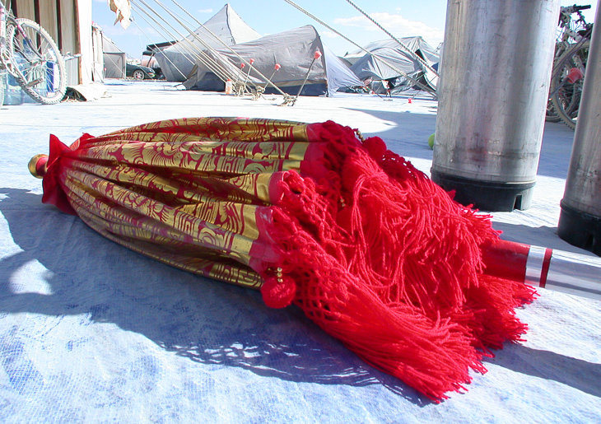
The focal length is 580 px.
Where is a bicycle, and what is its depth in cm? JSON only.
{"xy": [569, 65], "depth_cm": 472.1}
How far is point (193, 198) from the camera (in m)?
1.664
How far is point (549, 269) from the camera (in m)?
1.504
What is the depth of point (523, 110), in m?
2.240
